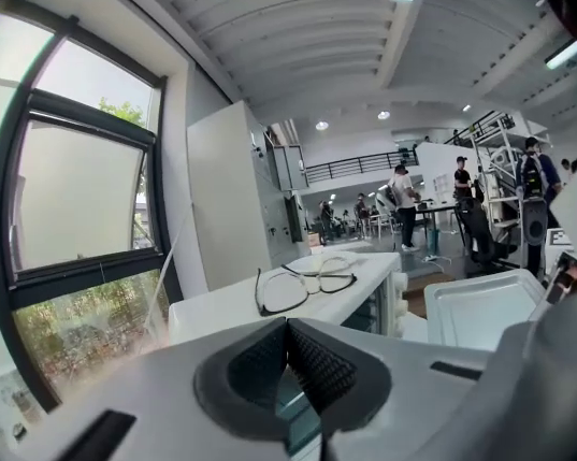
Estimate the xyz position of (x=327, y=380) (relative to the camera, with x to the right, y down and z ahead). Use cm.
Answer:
(1.9, 7.2, 5.9)

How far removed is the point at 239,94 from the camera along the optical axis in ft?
5.288

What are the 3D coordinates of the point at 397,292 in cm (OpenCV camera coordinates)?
(22.5, 12.6, 28.6)

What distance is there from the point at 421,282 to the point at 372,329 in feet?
6.362

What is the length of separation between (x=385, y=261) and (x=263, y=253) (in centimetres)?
57.6

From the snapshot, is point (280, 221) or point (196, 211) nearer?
point (196, 211)

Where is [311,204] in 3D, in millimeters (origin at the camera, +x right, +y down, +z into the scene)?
(831, -953, 5905)

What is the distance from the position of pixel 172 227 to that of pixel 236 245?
1.599ft

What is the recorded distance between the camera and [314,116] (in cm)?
525.8

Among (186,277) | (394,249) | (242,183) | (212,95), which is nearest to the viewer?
(242,183)

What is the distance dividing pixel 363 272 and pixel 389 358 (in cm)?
22.2

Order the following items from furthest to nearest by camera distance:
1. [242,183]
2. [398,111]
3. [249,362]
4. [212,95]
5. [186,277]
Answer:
[398,111], [212,95], [186,277], [242,183], [249,362]

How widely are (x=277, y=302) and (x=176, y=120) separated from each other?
4.278 ft

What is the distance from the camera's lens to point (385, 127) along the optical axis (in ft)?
16.252

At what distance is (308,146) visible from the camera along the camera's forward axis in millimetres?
5684

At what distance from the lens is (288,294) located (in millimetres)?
214

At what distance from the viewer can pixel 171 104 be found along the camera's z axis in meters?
0.865

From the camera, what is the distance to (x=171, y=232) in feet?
2.927

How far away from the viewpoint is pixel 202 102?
103.6 centimetres

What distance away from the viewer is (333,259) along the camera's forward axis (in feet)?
1.088

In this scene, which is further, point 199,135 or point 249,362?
point 199,135

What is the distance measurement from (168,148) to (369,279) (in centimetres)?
129.4

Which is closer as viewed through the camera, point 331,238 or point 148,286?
point 148,286
